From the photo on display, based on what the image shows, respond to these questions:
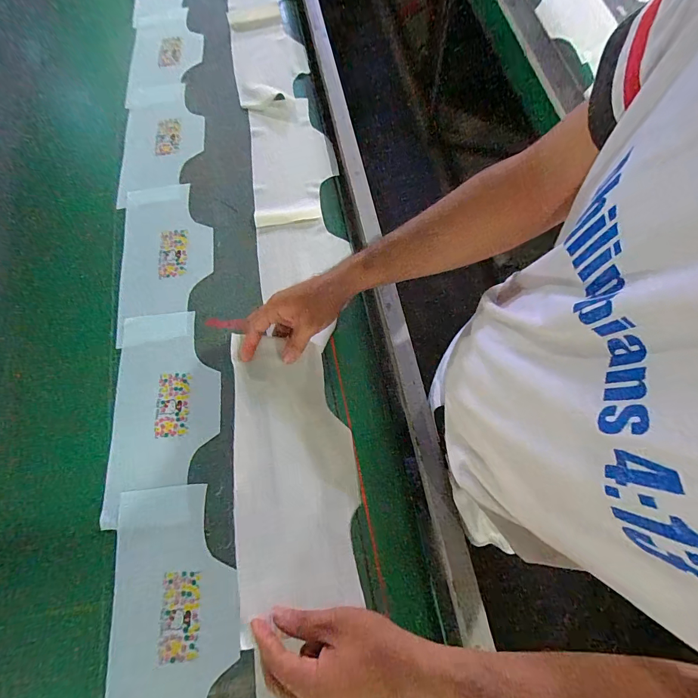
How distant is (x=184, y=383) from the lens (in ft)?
1.933

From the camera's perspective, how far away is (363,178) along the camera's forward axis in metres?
0.727

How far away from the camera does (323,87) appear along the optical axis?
0.843 m

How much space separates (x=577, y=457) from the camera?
0.787 ft

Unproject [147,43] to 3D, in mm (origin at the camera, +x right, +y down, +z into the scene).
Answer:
(-502, -760, 920)

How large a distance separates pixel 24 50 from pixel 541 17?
1203mm

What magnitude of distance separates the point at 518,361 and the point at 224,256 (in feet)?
1.808

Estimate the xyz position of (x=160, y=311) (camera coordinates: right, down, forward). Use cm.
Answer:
(-32.4, -6.4, 63.4)

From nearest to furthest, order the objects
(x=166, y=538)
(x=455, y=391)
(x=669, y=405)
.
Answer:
(x=669, y=405)
(x=455, y=391)
(x=166, y=538)

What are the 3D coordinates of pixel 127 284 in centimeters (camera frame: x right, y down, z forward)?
(-39.8, -11.6, 66.3)

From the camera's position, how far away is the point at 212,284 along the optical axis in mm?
656

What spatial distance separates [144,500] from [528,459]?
0.511 m

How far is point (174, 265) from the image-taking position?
669 millimetres

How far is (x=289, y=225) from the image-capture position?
67.5cm

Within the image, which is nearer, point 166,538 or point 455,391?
point 455,391

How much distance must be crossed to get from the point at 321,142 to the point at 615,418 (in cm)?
72.6

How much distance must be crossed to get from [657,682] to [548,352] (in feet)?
0.836

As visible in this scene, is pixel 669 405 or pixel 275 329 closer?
pixel 669 405

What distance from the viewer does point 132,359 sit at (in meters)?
0.605

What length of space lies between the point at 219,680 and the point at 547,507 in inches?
17.80

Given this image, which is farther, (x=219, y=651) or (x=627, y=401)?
(x=219, y=651)

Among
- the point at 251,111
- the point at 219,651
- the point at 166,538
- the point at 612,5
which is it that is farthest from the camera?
the point at 612,5

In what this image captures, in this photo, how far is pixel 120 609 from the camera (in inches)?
19.09
